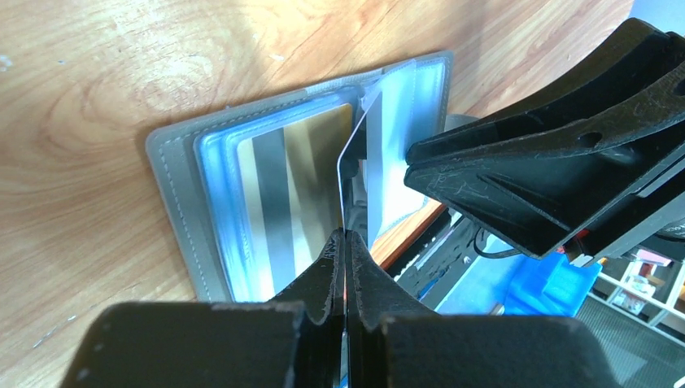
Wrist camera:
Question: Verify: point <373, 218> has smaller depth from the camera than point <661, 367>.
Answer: yes

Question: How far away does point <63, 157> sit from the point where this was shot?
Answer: approx. 91 mm

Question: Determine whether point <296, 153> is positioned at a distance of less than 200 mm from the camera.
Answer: yes

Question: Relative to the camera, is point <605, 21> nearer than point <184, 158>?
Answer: no

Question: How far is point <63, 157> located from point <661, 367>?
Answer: approx. 5194 mm

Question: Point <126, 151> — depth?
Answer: approx. 101 mm

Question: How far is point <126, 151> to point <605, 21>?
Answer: approx. 494 mm

